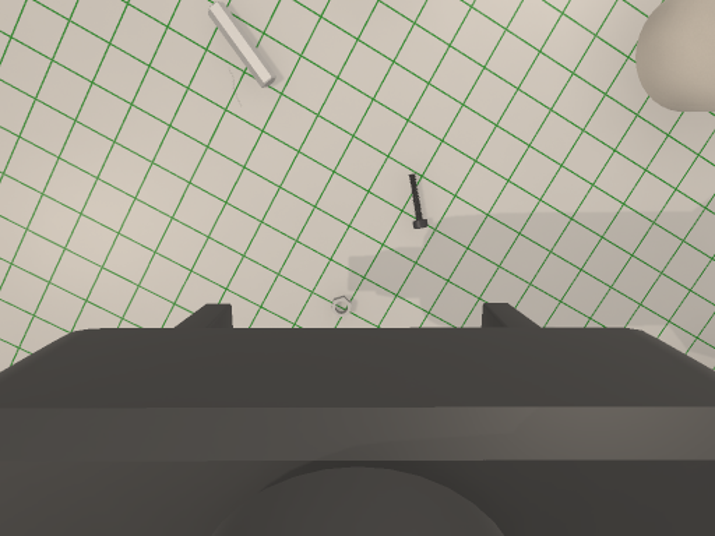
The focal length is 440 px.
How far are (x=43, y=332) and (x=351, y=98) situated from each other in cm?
20.0

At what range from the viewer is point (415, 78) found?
21.8 cm

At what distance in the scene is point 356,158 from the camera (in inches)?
8.79

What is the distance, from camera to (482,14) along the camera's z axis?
21.4cm

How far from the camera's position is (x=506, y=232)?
233mm

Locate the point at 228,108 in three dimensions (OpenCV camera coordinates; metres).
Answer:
(-0.063, -0.078, 0.216)

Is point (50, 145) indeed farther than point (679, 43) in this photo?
Yes

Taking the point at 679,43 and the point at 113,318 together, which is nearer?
the point at 679,43

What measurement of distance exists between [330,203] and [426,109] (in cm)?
6.7

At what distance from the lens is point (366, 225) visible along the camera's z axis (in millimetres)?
229

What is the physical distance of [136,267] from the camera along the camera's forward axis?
8.98 inches

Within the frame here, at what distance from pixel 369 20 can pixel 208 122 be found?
0.301ft

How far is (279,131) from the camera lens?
21.9 centimetres

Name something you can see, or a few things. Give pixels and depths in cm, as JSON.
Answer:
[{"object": "bolt", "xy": [416, 204], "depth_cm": 22.3}, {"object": "nut", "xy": [341, 313], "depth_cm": 23.3}]

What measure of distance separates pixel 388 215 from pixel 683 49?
143mm

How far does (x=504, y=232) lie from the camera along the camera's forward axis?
233 mm

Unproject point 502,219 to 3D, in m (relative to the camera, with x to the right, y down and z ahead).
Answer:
(0.076, -0.025, 0.232)

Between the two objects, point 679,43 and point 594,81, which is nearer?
point 679,43
